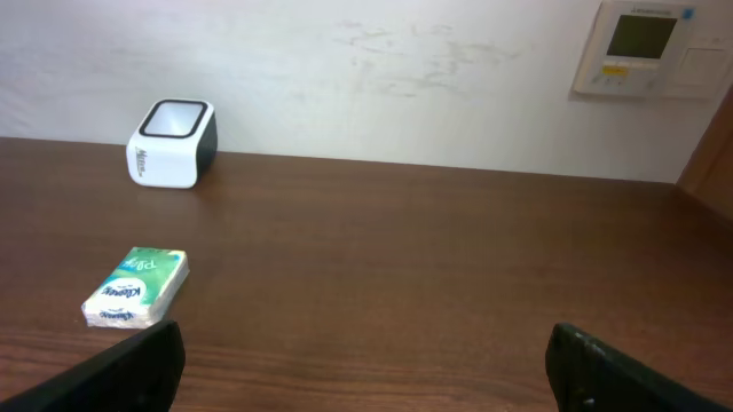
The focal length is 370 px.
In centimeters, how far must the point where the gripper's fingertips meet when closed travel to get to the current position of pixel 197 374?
22.3

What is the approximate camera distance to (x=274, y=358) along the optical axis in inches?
11.04

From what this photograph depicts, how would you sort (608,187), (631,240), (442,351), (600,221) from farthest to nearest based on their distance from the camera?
(608,187) → (600,221) → (631,240) → (442,351)

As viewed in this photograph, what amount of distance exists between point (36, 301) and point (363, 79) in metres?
0.463

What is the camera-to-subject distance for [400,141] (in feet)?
2.014

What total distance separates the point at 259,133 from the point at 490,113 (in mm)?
374

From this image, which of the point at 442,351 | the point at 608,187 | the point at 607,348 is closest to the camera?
the point at 607,348

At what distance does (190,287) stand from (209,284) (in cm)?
1.6

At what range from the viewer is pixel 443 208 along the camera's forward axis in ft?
1.665

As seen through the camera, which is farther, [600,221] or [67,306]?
[600,221]

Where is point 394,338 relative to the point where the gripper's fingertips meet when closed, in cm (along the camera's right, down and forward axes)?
(2.6, 7.6, 21.3)

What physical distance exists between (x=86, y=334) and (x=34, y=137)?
1.679 feet

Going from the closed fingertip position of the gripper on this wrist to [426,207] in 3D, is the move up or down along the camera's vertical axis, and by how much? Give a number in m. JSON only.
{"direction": "up", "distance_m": 0.031}

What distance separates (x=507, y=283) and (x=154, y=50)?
575 millimetres

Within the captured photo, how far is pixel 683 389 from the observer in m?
0.062

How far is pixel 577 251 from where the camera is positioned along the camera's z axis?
1.454 feet

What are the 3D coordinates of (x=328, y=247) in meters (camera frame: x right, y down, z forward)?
(-0.038, 0.047, 0.409)

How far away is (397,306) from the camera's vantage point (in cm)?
34.0

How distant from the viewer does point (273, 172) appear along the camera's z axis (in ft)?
1.861

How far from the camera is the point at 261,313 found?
32.0 centimetres

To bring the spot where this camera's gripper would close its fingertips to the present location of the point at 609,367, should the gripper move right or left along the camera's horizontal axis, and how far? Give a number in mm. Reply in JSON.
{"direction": "right", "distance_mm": 48}

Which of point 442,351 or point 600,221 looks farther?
point 600,221

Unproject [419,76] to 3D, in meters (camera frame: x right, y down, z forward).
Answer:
(0.086, -0.194, 0.561)

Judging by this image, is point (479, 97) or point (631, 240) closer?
point (631, 240)

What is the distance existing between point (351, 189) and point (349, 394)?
1.042 ft

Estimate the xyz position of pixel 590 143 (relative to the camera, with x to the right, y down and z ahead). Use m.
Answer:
(0.378, -0.102, 0.614)

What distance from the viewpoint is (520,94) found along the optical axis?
57.3 cm
